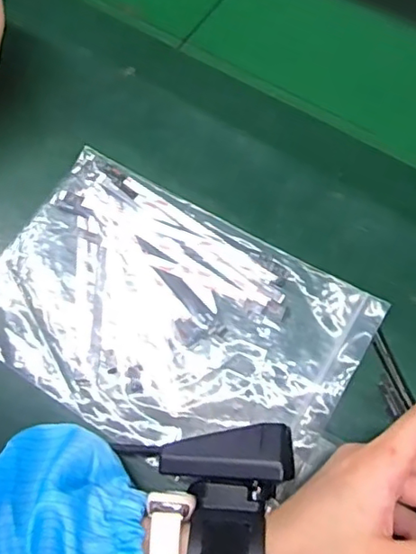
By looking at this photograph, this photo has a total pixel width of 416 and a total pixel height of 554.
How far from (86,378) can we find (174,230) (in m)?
0.115

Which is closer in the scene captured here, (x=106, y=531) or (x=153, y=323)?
(x=106, y=531)

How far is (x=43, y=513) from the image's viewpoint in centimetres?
26.5

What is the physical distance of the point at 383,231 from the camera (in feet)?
1.280

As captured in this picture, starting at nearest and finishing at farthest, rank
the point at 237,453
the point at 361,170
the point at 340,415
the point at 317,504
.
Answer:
the point at 317,504
the point at 237,453
the point at 340,415
the point at 361,170

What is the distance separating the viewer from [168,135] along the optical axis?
424 millimetres

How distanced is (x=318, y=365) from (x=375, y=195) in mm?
129

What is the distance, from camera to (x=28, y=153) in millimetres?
420

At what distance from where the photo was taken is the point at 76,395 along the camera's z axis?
0.362m

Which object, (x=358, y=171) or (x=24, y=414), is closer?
(x=24, y=414)

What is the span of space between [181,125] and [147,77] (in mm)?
52

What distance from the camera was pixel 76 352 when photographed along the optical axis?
14.65 inches

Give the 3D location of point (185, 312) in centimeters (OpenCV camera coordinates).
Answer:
(-1.5, 2.3, 37.4)

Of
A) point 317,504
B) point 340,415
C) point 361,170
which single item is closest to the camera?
point 317,504

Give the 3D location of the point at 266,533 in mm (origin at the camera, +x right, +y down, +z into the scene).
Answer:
(27, 121, 274)

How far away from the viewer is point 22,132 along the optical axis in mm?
425

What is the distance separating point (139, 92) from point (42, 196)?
0.371ft

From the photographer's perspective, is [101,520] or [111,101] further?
[111,101]

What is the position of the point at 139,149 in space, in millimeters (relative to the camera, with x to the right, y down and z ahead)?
(-52, -97, 420)

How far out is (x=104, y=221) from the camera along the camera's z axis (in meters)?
0.399

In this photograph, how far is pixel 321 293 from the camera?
14.73 inches

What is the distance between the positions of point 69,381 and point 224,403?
0.101 m

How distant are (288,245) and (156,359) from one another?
0.391ft
